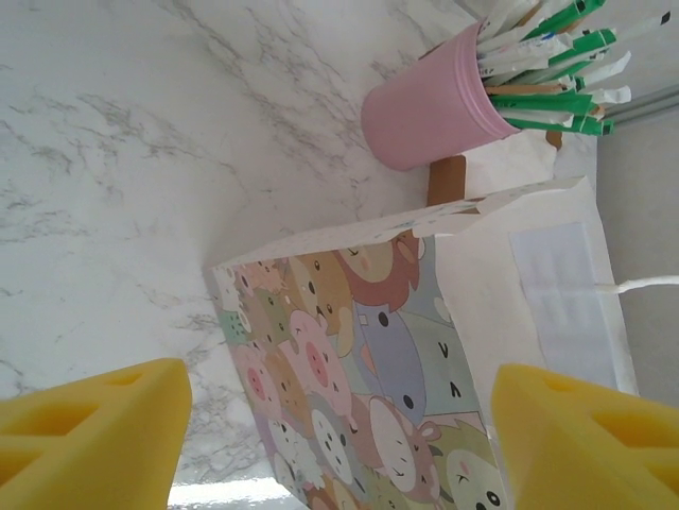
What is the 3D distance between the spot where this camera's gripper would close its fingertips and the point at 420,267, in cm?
6.0

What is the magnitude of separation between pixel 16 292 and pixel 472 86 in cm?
38.5

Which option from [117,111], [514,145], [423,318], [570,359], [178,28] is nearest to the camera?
[423,318]

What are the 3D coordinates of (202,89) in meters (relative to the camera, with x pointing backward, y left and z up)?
(-0.370, 0.122, 0.148)

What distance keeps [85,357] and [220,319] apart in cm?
10.4

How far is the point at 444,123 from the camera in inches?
15.47

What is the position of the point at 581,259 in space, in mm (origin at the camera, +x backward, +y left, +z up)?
(-209, -124, -3)

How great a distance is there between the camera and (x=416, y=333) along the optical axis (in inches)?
6.11

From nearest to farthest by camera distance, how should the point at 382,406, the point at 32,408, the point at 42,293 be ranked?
the point at 32,408 < the point at 382,406 < the point at 42,293

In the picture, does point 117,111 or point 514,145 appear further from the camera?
point 514,145

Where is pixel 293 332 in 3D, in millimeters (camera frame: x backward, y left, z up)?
(-249, 26, -47)

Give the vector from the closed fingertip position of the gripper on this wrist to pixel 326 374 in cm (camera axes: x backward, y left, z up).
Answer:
(-13.3, 0.7, -3.6)

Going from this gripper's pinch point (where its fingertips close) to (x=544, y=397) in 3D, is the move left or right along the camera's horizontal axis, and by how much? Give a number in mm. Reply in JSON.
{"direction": "right", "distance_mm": 36}

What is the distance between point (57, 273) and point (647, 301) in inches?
34.39

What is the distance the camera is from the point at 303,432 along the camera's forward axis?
0.969 feet

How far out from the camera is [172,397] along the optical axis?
0.087 metres

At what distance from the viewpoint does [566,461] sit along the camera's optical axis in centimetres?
6.5

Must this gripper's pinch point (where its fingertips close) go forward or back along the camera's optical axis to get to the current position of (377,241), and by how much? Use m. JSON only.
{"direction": "forward", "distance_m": 0.063}

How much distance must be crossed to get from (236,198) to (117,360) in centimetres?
16.6

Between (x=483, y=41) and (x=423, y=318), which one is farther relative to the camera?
(x=483, y=41)

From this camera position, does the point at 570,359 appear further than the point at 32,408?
Yes

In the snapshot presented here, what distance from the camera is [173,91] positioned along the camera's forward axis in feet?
1.168

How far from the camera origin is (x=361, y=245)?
166 millimetres

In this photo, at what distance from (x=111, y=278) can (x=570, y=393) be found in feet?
1.070

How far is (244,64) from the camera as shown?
0.396 meters

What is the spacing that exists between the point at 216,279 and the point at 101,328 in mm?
92

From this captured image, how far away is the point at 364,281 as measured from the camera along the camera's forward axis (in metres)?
0.171
